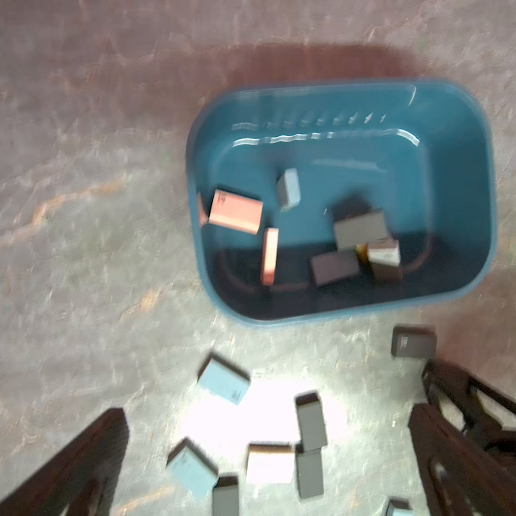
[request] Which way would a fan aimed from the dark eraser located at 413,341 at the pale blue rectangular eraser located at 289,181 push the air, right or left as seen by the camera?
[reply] Left
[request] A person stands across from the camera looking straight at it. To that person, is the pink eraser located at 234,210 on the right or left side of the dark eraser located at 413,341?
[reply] Right
